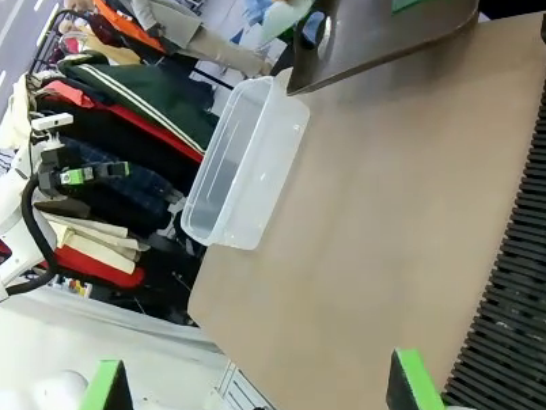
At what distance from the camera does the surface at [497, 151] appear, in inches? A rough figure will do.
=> 20
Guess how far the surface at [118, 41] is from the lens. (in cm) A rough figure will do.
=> 357
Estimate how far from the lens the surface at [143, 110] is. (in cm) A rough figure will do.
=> 187
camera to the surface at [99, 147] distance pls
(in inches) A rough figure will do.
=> 74
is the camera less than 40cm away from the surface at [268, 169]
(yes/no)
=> no
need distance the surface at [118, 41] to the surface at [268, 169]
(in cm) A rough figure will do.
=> 320
